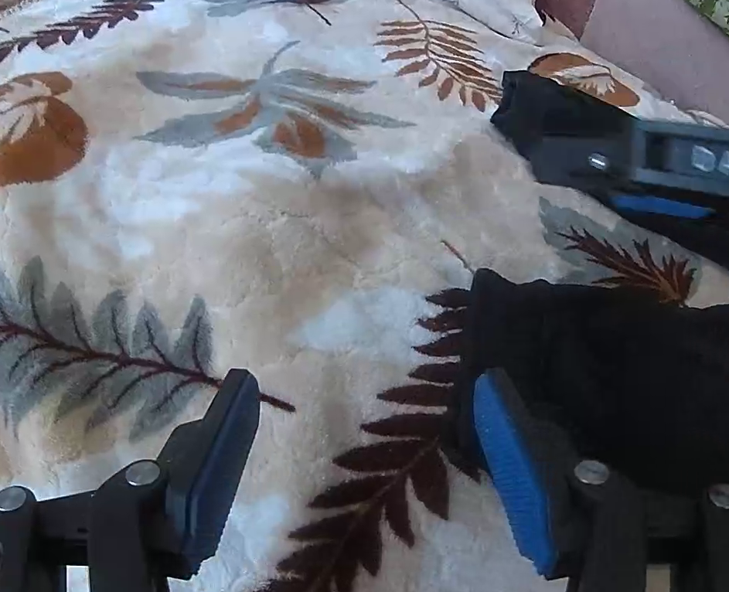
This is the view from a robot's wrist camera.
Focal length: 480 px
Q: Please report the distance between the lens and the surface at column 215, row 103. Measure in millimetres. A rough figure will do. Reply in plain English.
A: The range from the camera to the surface at column 215, row 103 is 263mm.
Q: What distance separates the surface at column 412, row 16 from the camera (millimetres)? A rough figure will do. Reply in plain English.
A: The photo places the surface at column 412, row 16 at a depth of 395mm.
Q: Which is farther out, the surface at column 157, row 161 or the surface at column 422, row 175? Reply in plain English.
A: Given the surface at column 157, row 161 and the surface at column 422, row 175, the farther one from the lens is the surface at column 422, row 175.
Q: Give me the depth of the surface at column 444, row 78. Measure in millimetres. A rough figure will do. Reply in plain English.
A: From where the picture was taken, the surface at column 444, row 78 is about 339mm away.
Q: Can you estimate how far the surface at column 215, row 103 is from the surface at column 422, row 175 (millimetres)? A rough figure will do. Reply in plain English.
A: The vector from the surface at column 422, row 175 to the surface at column 215, row 103 has a length of 134mm.
